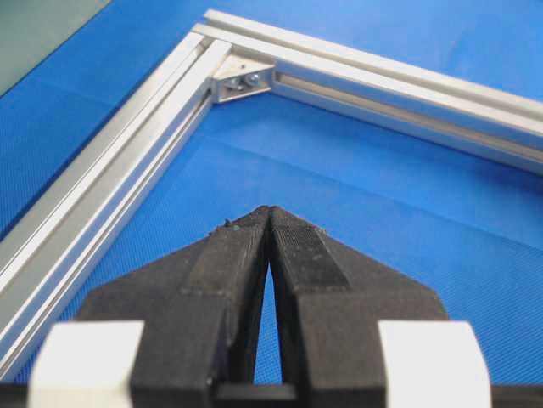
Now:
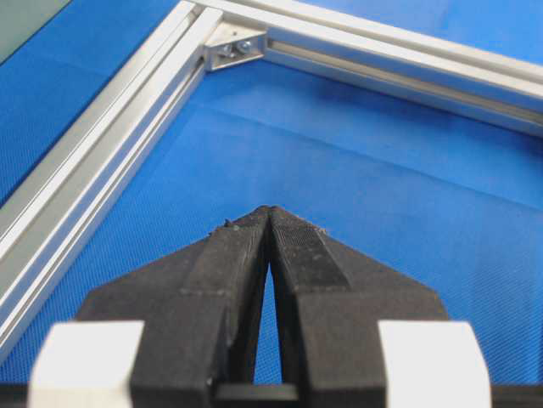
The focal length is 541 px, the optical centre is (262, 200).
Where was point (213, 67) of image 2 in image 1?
[220, 99]
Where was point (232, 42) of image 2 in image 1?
[240, 75]
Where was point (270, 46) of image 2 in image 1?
[278, 79]
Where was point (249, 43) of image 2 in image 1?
[257, 76]
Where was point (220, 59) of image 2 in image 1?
[227, 92]
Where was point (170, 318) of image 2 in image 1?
on the gripper
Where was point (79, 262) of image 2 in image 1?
[81, 293]
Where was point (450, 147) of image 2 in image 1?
[457, 186]
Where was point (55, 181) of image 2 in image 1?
[60, 210]
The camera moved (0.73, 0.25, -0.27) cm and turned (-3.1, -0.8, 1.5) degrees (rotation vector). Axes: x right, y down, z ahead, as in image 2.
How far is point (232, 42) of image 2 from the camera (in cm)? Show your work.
In image 1: (240, 75)
Lens distortion: small
With the camera's turn undone = (240, 75) rotated by (3.1, 0.8, -1.5) degrees = (244, 44)
Disparity in x = 244 − 232 = 12 px
Pixels from centre = 244 − 262 = -18 px
Depth = (focal length × move right − pixels from centre × move ahead) ÷ disparity = (541 × 0.73 − (-18) × (-0.27)) ÷ 12 = (394.93 − 4.86) ÷ 12 = 390.07 ÷ 12 = 32.5 cm
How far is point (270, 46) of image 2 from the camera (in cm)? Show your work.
In image 1: (278, 79)
Lens distortion: small
With the camera's turn undone = (278, 79) rotated by (3.1, 0.8, -1.5) degrees = (282, 47)
Disparity in x = 282 − 270 = 12 px
Pixels from centre = 282 − 262 = 20 px
Depth = (focal length × move right − pixels from centre × move ahead) ÷ disparity = (541 × 0.73 − 20 × (-0.27)) ÷ 12 = (394.93 − (-5.4)) ÷ 12 = 400.33 ÷ 12 = 33.4 cm
